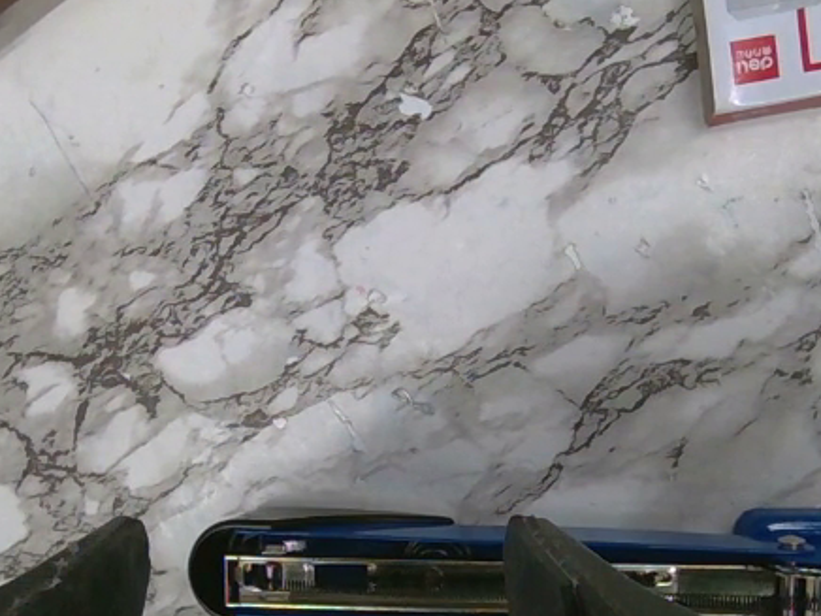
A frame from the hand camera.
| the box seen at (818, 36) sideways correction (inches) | 4.3 to the right |
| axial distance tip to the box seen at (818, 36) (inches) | 4.1 |
